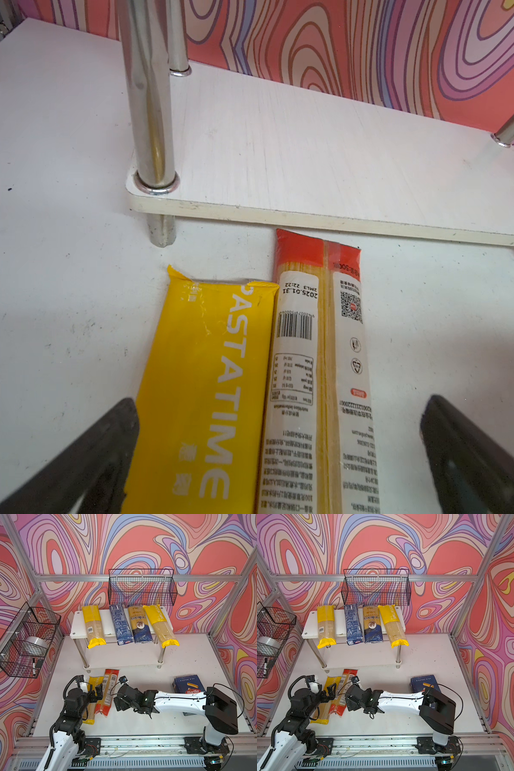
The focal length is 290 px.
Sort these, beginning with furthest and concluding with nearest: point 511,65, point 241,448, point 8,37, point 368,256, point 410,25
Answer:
point 511,65, point 410,25, point 8,37, point 368,256, point 241,448

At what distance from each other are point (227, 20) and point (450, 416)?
1.807ft

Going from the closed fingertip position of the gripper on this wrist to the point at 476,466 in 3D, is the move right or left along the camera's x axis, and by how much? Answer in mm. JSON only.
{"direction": "right", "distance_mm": 44}

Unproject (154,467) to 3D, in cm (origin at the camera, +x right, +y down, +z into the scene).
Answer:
(-5.4, 10.5, 16.1)

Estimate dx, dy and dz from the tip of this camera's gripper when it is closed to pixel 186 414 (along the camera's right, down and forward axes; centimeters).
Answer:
(-4.7, 3.7, 8.0)

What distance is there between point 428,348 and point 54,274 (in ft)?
1.068

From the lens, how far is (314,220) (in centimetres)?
23.8

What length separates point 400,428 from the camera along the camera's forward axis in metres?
0.220

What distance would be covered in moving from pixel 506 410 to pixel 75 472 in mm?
327

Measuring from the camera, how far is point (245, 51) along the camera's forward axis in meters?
0.483

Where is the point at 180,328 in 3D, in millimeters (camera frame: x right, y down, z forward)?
(-53, 47, 206)

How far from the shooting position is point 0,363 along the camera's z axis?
0.197 metres

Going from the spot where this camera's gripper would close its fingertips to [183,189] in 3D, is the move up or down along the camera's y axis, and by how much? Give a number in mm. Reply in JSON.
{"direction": "up", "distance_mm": 97}

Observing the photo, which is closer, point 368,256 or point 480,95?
point 368,256

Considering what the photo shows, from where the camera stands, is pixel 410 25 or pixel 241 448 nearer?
pixel 241 448

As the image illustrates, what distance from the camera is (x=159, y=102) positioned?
6.62 inches

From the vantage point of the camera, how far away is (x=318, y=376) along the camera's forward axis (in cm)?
20.0

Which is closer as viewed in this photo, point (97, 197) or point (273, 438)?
point (273, 438)

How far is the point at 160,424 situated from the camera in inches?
6.80

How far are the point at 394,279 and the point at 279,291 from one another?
14.2cm

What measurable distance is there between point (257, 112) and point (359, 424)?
276 millimetres

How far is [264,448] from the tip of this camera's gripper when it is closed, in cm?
9.9

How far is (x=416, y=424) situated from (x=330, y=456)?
0.322 ft

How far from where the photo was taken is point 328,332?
0.719 feet

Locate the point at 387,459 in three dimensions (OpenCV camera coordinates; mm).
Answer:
(96, 139, 206)

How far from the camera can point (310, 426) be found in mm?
179

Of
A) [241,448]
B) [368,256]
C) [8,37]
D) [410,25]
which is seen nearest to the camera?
[241,448]
